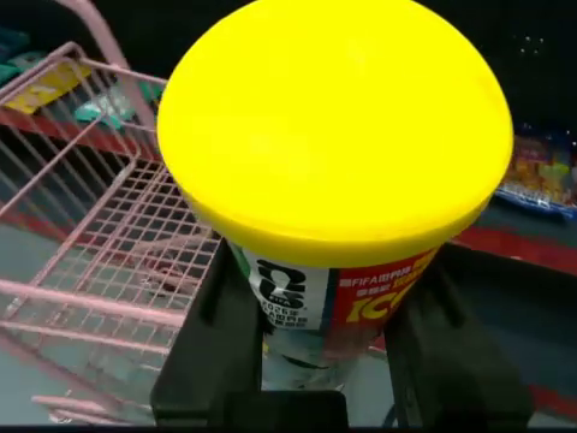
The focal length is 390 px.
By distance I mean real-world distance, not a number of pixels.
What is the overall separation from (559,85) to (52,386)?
4.405ft

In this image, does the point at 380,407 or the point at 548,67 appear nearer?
the point at 548,67

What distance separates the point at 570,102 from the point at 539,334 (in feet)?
1.858

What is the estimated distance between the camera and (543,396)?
35.05 inches

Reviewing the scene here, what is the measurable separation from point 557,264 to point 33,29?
135.3 centimetres

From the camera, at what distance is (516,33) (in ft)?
2.312

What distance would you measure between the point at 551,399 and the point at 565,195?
1.715ft

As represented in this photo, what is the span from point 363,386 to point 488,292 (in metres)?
0.417

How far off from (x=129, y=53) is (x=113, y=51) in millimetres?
525

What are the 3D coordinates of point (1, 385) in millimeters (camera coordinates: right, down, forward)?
(-742, 437, 989)

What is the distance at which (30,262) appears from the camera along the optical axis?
3.968 feet

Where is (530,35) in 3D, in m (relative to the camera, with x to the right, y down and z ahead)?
(0.436, -0.326, 0.701)

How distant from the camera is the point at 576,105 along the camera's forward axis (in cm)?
76.4

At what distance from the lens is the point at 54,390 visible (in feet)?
3.202

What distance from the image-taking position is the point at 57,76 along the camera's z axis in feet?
3.239

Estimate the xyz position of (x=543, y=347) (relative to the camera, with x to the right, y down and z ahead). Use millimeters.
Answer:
(634, 324, 953)

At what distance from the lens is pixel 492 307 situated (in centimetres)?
101.3

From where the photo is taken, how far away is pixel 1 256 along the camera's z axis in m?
1.228

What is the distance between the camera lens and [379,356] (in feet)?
3.279
